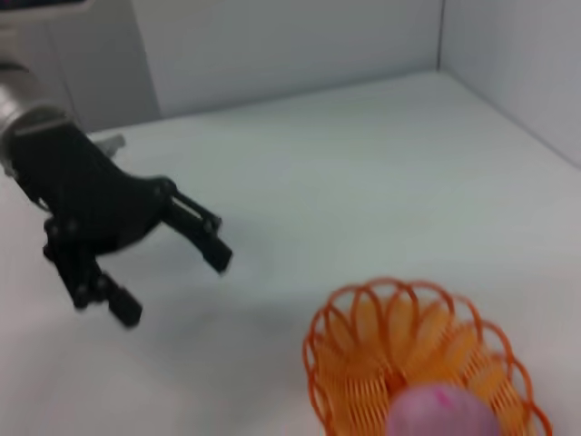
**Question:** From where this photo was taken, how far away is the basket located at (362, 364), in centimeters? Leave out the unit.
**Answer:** 37

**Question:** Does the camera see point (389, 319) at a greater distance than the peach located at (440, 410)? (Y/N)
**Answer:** Y

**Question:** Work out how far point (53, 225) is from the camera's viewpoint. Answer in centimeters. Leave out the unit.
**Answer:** 31

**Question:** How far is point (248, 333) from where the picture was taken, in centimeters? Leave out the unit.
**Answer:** 42

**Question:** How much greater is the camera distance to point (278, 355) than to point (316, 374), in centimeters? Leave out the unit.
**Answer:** 6

